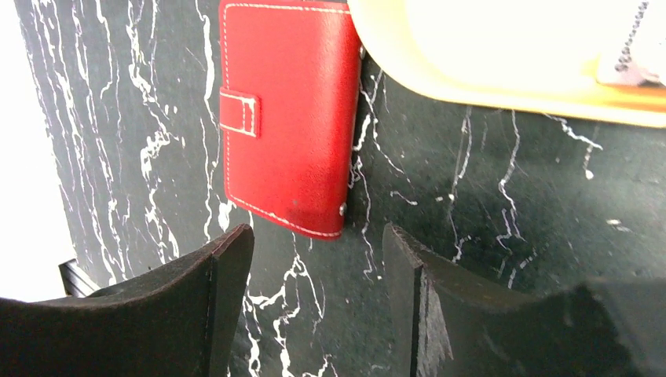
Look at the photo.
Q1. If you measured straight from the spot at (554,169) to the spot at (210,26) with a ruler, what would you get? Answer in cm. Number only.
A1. 19.7

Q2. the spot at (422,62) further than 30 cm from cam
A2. No.

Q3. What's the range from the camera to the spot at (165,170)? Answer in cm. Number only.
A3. 27.6

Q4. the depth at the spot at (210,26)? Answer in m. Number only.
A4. 0.204

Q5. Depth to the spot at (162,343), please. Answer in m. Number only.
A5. 0.069

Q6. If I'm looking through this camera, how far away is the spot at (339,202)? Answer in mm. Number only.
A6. 163

